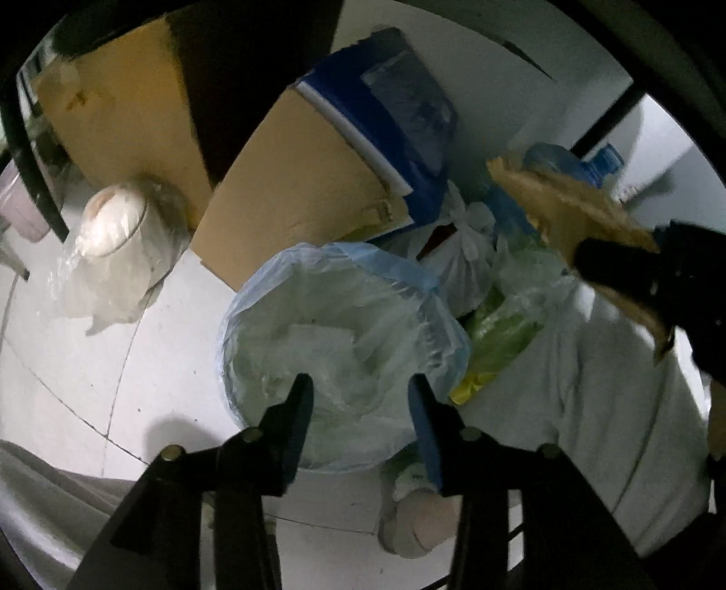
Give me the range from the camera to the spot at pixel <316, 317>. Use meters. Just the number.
0.40
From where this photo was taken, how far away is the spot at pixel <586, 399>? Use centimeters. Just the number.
18
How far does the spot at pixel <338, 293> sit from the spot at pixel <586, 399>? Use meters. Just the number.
0.29
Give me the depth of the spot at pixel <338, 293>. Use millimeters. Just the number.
338
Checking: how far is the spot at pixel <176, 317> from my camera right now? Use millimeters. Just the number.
476
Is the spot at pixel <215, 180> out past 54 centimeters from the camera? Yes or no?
No
